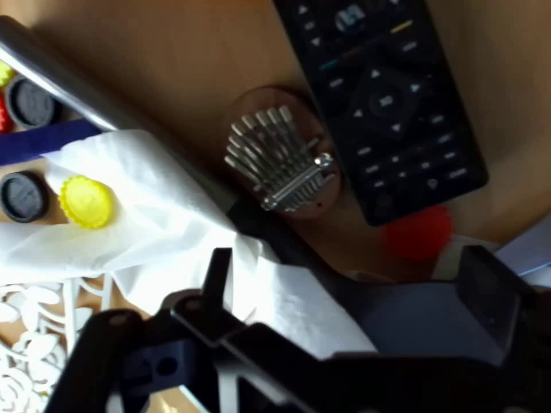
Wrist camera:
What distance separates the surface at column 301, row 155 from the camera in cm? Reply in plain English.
The surface at column 301, row 155 appears at a camera distance of 19.8cm.
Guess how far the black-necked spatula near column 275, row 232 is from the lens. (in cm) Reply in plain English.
In camera coordinates, the black-necked spatula near column 275, row 232 has a depth of 20.5cm.
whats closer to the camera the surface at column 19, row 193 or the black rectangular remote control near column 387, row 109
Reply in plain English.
Out of the surface at column 19, row 193 and the black rectangular remote control near column 387, row 109, closest to the camera is the black rectangular remote control near column 387, row 109.
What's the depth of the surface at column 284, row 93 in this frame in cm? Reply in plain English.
The surface at column 284, row 93 sits 19.5cm from the camera.
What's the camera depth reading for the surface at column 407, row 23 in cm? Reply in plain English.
In camera coordinates, the surface at column 407, row 23 has a depth of 17.0cm.
